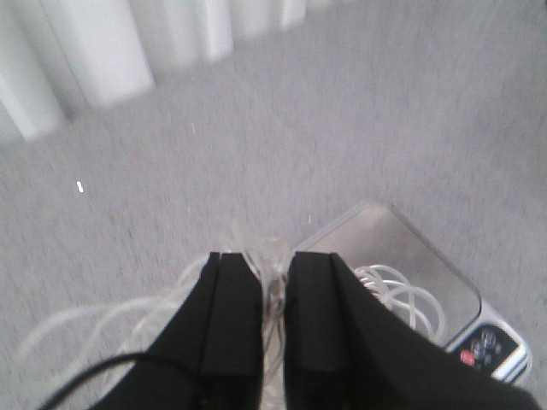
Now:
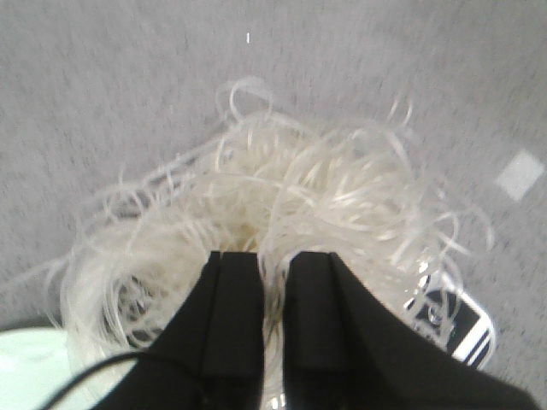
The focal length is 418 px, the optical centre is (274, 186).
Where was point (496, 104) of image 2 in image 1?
[540, 199]
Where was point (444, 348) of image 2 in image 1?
[491, 361]
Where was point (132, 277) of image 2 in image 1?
hidden
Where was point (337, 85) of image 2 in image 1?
[415, 180]
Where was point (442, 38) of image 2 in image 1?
[496, 151]
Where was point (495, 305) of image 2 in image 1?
[536, 343]
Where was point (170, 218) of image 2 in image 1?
hidden
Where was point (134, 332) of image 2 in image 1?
hidden
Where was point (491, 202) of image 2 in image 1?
[534, 269]
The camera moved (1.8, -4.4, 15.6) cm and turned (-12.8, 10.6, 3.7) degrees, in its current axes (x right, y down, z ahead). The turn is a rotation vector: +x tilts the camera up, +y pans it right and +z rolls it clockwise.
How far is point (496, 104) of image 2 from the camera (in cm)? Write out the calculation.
Same point in image 1: (540, 199)
Lens distortion: small
Corrected for the turn = (540, 199) rotated by (12.8, -10.6, -3.7) degrees = (443, 94)
Shift in x = 443 - 496 = -53 px
Pixels from centre = 443 - 274 = 169 px
Depth = (focal length * move right - pixels from centre * move ahead) / shift = (418 * 1.8 - 169 * 15.6) / (-53) = (752.4 - 2636.4) / (-53) = -1884 / (-53) = 35.5 cm
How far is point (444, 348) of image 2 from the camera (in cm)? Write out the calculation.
Same point in image 1: (491, 361)
Lens distortion: small
Corrected for the turn = (491, 361) rotated by (12.8, -10.6, -3.7) degrees = (397, 241)
Shift in y = 241 - 348 = -107 px
Pixels from centre = 241 - 186 = 55 px
Depth = (focal length * move down - pixels from centre * move ahead) / shift = (418 * (-4.4) - 55 * 15.6) / (-107) = (-1839.2 - 858) / (-107) = -2697.2 / (-107) = 25.2 cm
